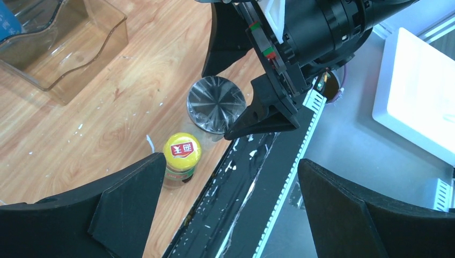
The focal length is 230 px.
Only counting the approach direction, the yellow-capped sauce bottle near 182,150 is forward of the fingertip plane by 3.1 cm.
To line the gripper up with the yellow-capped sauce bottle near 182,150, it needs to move 4.1 cm left.
